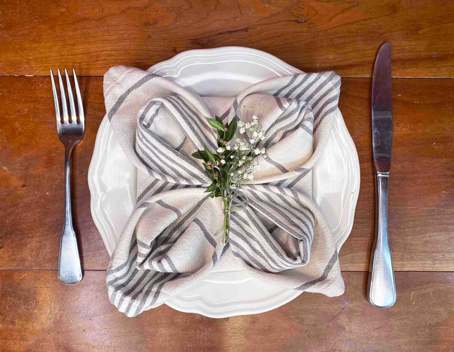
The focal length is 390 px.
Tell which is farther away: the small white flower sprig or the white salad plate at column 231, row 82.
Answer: The white salad plate
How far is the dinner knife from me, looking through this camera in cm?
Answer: 38.0 centimetres
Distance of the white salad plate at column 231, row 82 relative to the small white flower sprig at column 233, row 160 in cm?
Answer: 9.7 centimetres
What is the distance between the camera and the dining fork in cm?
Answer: 37.9 centimetres
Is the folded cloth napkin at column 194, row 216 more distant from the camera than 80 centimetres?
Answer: No
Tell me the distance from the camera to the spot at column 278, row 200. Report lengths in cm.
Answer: 33.9 centimetres
